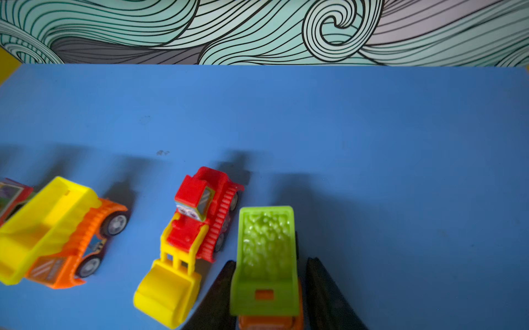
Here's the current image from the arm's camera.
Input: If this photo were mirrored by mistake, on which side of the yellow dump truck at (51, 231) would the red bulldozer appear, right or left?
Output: left
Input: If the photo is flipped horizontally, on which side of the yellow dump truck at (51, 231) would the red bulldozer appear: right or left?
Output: left
